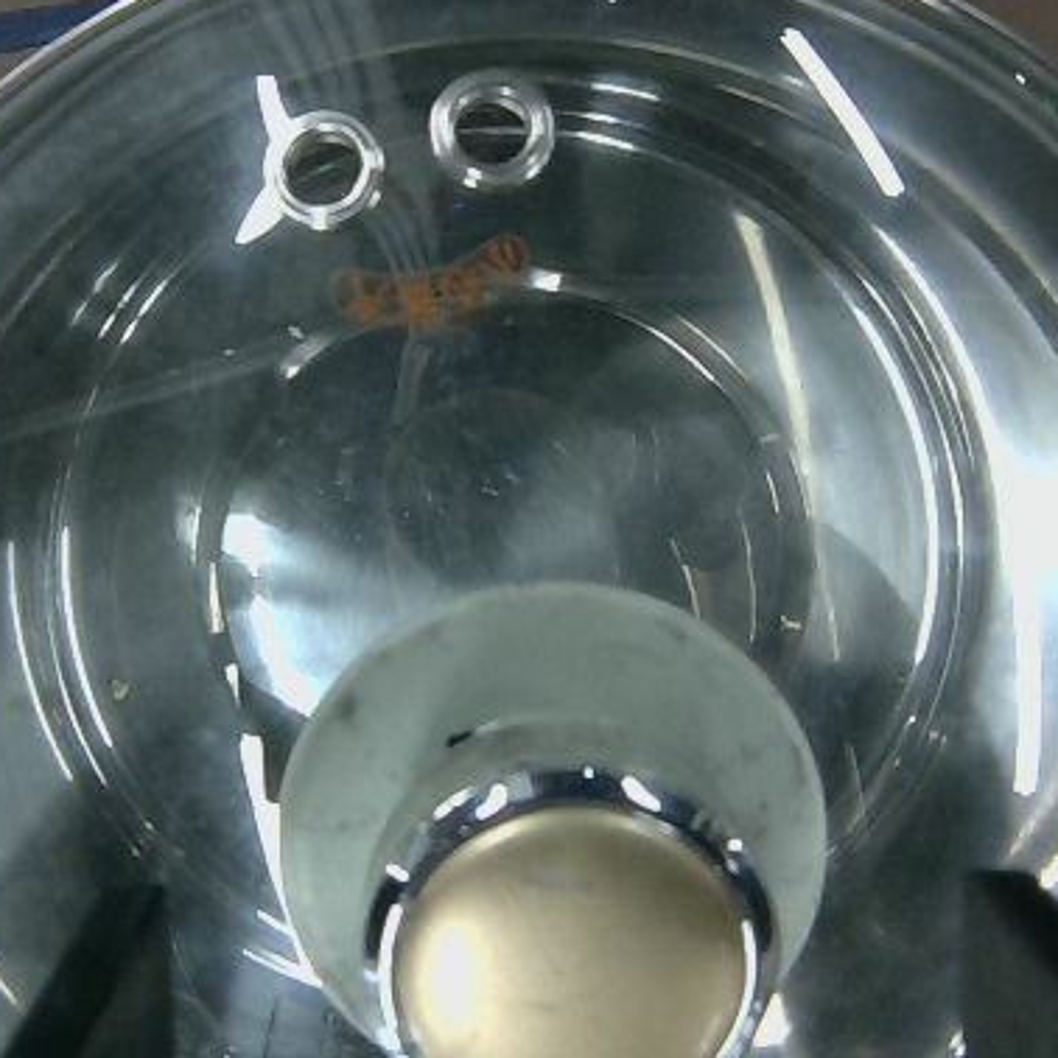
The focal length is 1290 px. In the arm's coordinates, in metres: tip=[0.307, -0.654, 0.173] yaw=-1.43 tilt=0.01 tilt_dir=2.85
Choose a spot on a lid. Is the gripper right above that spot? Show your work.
Lid: at (930, 474)
Where the gripper would land: (557, 911)
Offset right in the picture: about 0.083 m
Offset up in the picture: about 0.038 m
Picture right, in the arm's axes = (cos(yaw), sin(yaw)) = (cos(-1.43), sin(-1.43)) = (0.140, -0.990)
Picture up, in the arm's axes = (-sin(yaw), cos(yaw)) = (0.990, 0.140)
Move = offset right * picture right + offset up * picture up = 0.083 * (0.140, -0.990) + 0.038 * (0.990, 0.140) = (0.049, -0.077) m
New position = tip + move = (0.307, -0.654) + (0.049, -0.077) = (0.356, -0.731) m
Length of the move = sqrt(0.049^2 + (-0.077)^2) = 0.091 m
Lined up (within 0.02 m)? 0.091 >= 0.02, so no
